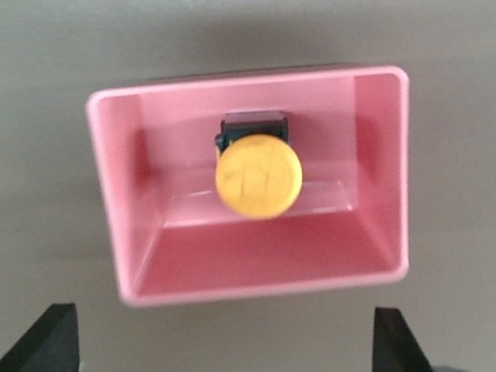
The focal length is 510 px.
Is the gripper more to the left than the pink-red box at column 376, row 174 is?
yep
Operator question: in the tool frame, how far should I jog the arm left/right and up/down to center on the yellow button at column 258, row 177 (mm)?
9mm right, then 34mm up
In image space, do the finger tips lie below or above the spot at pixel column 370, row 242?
below
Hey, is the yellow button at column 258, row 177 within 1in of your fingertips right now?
nope
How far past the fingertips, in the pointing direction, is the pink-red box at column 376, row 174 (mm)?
approx. 121mm
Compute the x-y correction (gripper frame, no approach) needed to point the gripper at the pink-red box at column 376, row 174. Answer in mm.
75mm right, then 25mm up
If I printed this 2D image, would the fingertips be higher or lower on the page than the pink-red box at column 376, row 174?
lower
